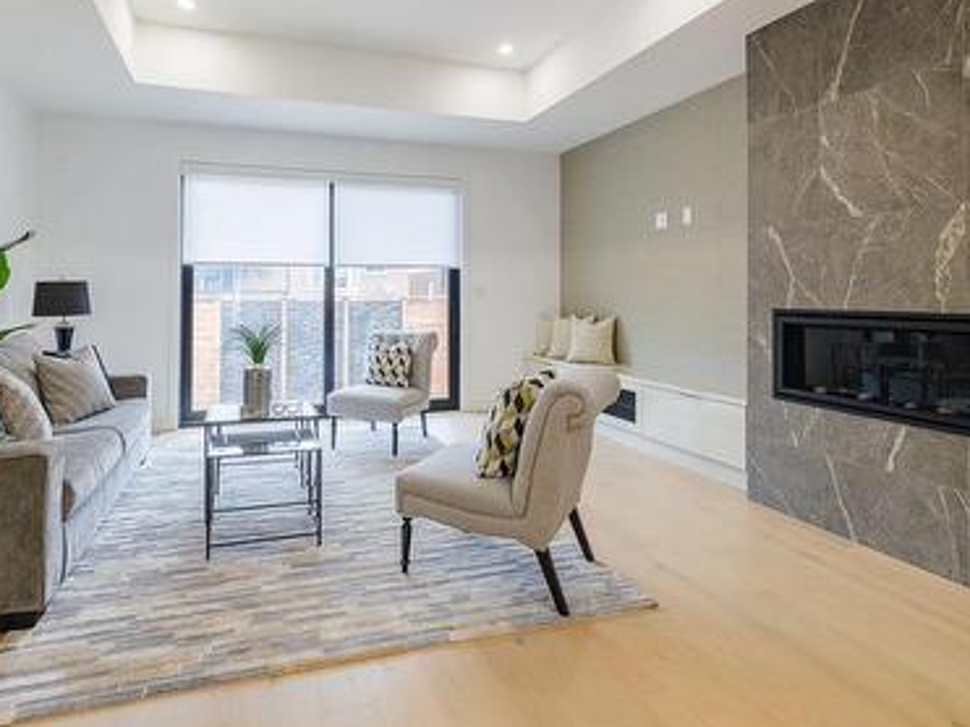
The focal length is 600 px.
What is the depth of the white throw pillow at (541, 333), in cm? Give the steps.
Edges: (545, 315), (540, 356)
Actual span: about 40.3 cm
Span in pixels = sqrt((545 - 540)^2 + (356 - 315)^2) = 41 px
Distance = focal length * actual span / span in pixels = 600 * 40.3 / 41 = 589.8 cm
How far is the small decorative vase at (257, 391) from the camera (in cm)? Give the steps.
Edges: (258, 364), (256, 418)
Actual span: about 30.3 cm
Span in pixels = sqrt((258 - 256)^2 + (418 - 364)^2) = 54 px
Distance = focal length * actual span / span in pixels = 600 * 30.3 / 54 = 336.7 cm
